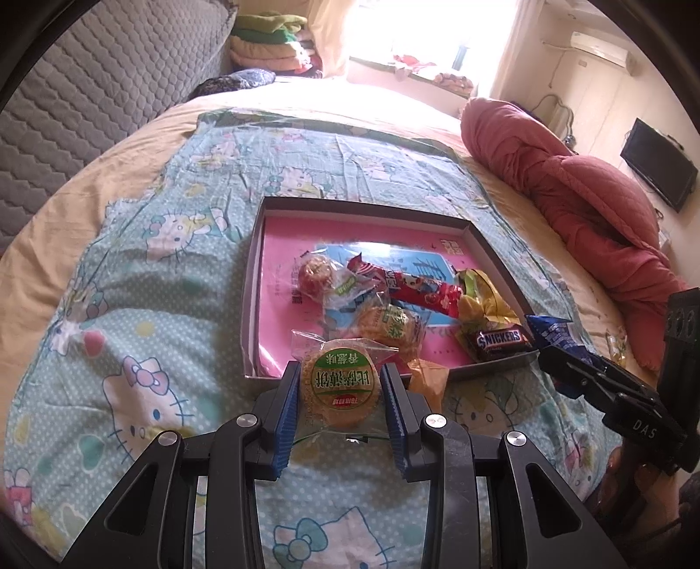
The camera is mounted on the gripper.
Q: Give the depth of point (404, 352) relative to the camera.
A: about 20.7cm
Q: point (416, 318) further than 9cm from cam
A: yes
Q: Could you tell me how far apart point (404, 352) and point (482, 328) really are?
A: about 9.9cm
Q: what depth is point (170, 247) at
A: about 23.8cm
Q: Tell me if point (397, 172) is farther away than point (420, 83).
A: no
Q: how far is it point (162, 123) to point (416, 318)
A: about 75.3cm
